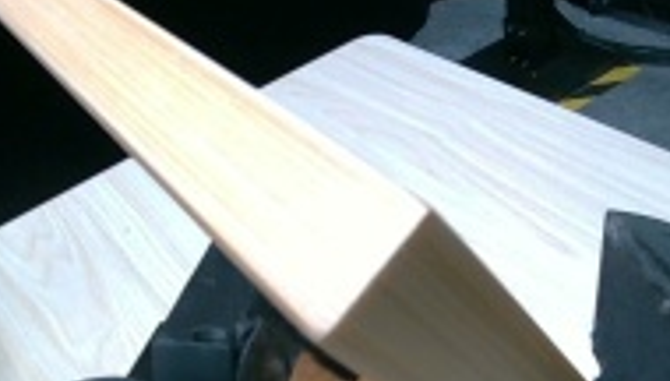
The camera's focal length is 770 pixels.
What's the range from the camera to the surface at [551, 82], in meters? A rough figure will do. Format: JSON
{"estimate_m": 1.66}
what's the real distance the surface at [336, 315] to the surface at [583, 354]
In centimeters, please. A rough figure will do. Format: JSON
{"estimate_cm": 36}
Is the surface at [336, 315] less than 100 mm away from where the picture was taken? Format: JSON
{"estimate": true}
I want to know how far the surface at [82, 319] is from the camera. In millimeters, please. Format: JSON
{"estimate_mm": 497}
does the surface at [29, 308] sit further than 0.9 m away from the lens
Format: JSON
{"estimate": false}
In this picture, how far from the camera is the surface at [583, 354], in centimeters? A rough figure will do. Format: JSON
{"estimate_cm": 38}
